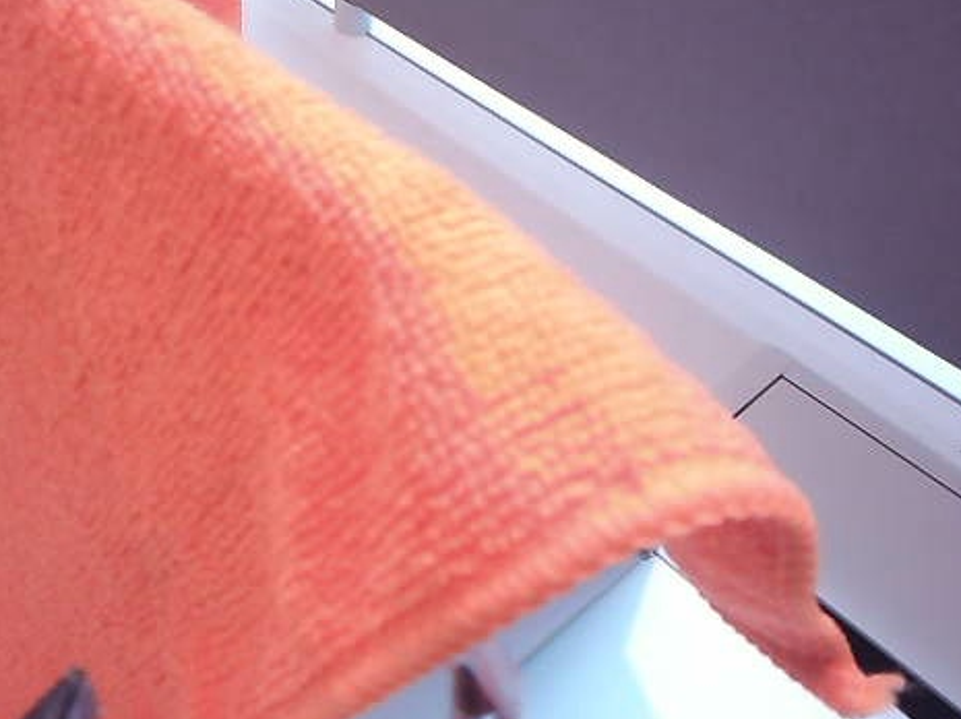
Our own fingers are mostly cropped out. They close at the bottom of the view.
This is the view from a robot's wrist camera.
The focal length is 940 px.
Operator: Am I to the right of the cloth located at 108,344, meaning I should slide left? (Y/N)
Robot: Y.
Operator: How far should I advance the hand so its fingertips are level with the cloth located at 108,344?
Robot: ~2.2 inches.
